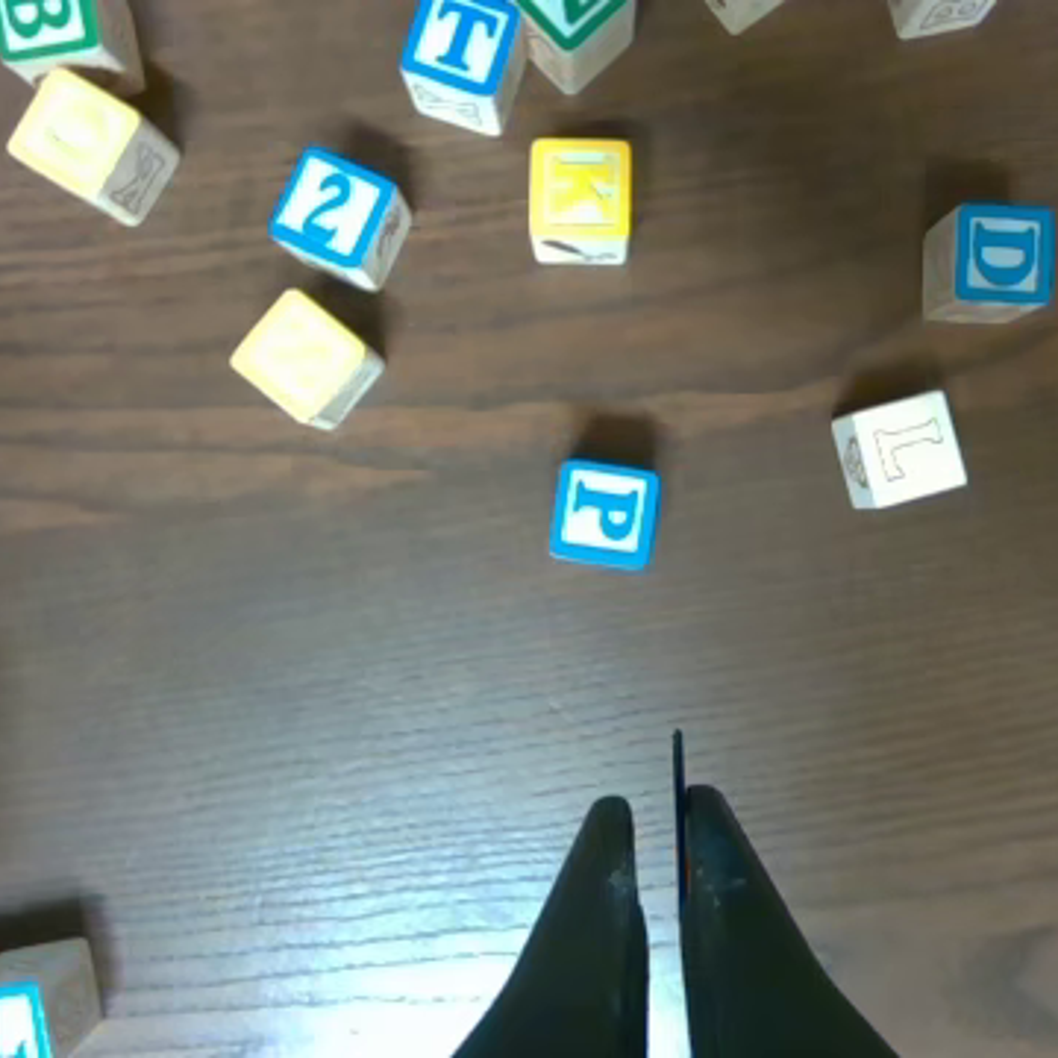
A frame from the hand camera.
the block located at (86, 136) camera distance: 28 cm
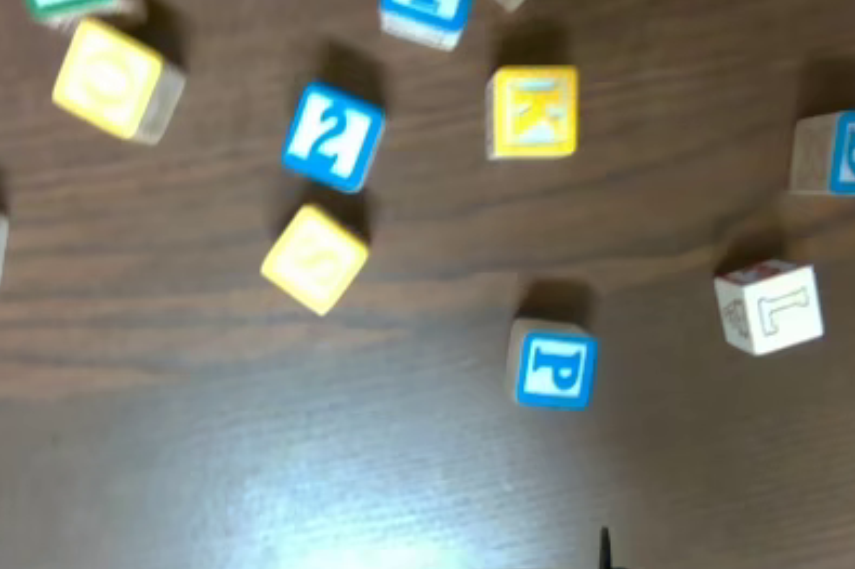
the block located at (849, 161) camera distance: 27 cm
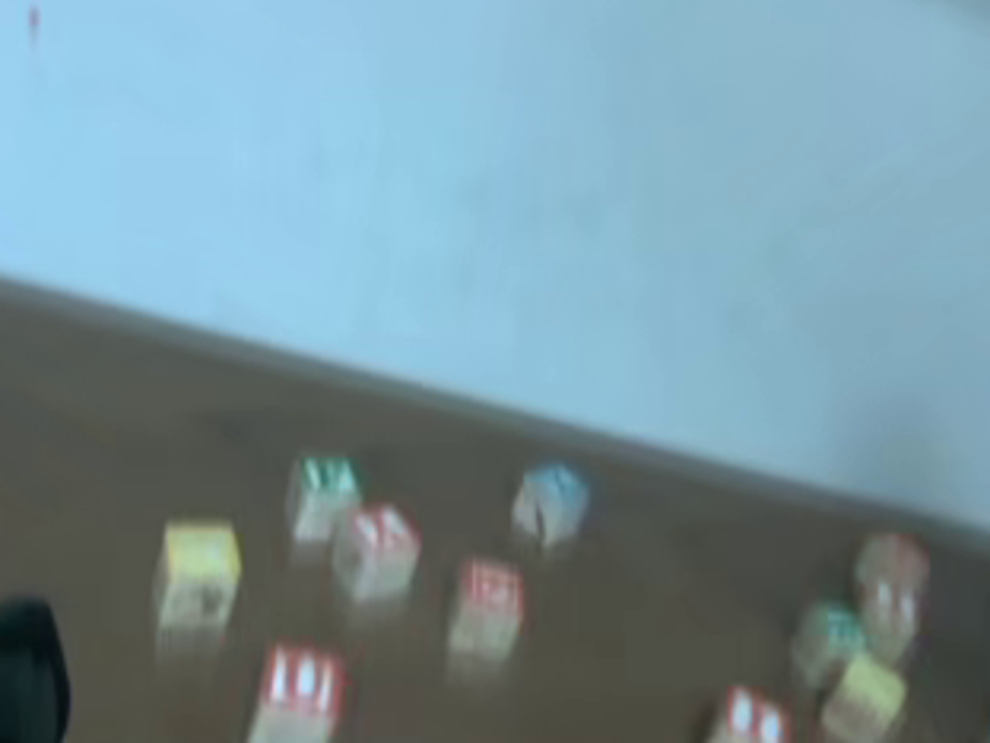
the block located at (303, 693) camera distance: 40 cm
